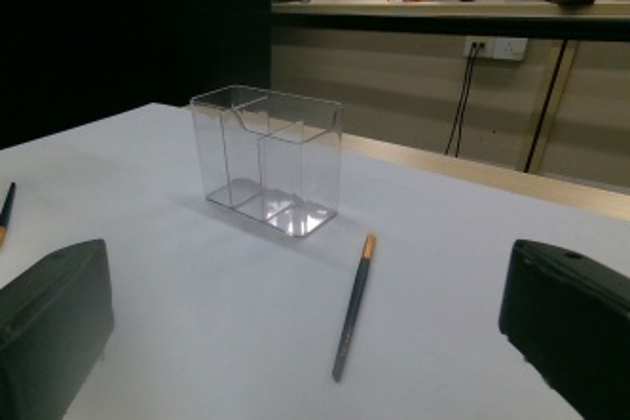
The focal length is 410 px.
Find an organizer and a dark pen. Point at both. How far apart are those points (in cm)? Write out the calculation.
Organizer: at (241, 154), depth: about 34.9 cm
Dark pen: at (2, 221), depth: about 38.8 cm
Offset across the image: about 23.6 cm
Depth offset = 38.8 - 34.9 = 3.9 cm
Straight-line distance = sqrt(offset across the image^2 + depth offset^2) = sqrt(23.6^2 + 3.9^2) = 23.9 cm
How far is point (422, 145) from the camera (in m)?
1.567
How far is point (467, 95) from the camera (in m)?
1.389
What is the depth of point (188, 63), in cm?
117.6
